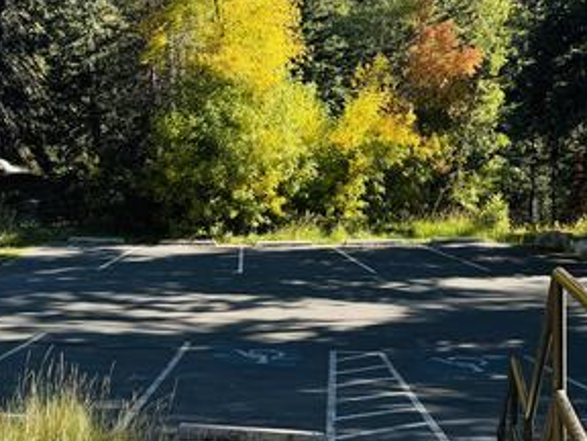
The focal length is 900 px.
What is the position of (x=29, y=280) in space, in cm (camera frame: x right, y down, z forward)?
(-605, 137, 2053)

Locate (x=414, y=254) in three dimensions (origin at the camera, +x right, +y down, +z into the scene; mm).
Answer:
(3526, 971, 26629)

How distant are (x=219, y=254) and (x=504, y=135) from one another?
15821 mm

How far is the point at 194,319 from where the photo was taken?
16.0m

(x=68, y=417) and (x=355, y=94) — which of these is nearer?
(x=68, y=417)

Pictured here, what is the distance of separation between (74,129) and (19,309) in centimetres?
2406

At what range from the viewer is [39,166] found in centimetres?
4251

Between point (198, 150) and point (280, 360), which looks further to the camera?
point (198, 150)

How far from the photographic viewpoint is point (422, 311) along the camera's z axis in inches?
682

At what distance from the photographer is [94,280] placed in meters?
20.8

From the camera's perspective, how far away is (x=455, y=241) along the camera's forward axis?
3010 centimetres

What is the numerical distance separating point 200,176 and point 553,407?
27.6 meters

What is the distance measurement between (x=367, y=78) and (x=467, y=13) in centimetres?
627

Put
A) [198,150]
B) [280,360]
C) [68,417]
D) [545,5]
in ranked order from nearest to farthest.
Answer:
1. [68,417]
2. [280,360]
3. [545,5]
4. [198,150]

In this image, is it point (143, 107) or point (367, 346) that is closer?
point (367, 346)

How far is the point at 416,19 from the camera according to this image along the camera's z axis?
3921cm

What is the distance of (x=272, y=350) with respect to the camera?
44.5ft

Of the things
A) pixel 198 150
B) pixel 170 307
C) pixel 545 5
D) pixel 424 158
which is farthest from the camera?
pixel 424 158

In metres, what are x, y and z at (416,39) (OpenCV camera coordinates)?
(5.24, -7.72, 38.67)

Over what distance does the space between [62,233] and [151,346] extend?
19713 millimetres

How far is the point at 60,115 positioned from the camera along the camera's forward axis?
3992 cm

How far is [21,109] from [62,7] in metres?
5.24

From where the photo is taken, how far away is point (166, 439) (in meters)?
7.20
